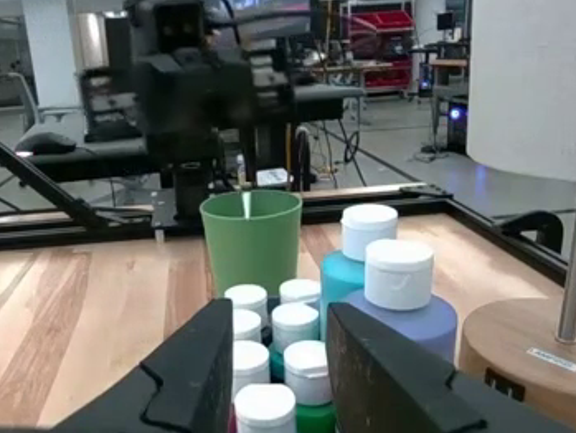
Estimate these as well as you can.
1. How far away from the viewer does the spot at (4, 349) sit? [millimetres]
460
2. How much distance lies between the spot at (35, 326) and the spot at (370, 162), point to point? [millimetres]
3671
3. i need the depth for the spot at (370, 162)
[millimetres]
4039
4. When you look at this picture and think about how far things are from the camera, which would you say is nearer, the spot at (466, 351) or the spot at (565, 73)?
spot at (565, 73)
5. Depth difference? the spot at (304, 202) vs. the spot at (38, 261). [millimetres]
170
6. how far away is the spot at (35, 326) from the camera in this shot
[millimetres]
501
